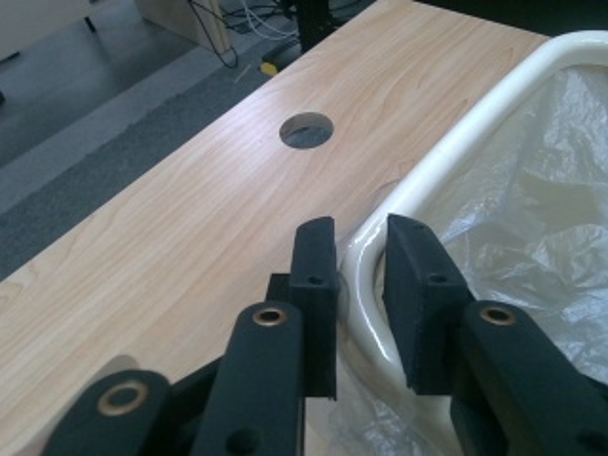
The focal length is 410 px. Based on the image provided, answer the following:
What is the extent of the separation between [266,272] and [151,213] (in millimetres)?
118

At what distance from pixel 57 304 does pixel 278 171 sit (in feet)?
0.631

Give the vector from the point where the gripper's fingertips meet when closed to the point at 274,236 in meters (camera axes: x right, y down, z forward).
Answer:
(-0.036, -0.001, 0.198)

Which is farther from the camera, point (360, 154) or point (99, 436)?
point (360, 154)

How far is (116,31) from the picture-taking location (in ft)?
5.881

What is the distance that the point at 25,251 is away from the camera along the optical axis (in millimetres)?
1124

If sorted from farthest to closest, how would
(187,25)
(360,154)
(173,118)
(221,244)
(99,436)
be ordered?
(187,25) > (173,118) > (360,154) > (221,244) > (99,436)

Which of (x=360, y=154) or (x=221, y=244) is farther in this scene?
(x=360, y=154)

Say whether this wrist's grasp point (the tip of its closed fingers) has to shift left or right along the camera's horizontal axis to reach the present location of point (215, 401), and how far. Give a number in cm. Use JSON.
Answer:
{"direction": "left", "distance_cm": 2.5}

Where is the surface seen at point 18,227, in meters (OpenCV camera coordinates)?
(-0.803, -0.003, 1.181)

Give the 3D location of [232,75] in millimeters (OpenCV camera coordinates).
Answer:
(-254, -549, 1486)

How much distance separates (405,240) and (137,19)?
2104 millimetres

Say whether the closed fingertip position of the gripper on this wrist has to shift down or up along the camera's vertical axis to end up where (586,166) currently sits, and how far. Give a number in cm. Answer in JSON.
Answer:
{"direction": "up", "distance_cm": 3.1}

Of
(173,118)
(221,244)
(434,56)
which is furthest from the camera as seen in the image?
(173,118)

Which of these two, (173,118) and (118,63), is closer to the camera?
(173,118)

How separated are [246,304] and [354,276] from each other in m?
0.194

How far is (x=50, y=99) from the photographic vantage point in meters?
1.538

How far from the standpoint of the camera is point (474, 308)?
0.232 ft

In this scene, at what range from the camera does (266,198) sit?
1.097 ft

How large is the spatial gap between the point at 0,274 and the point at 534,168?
1289 millimetres

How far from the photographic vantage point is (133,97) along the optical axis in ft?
4.850

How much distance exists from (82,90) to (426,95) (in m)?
1.539

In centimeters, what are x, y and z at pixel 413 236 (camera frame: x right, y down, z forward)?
(2.4, 0.2, 9.0)

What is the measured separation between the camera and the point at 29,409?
25.8 cm

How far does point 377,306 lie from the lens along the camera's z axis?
0.310 ft

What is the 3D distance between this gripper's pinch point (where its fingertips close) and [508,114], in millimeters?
77

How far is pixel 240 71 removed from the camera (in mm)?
1491
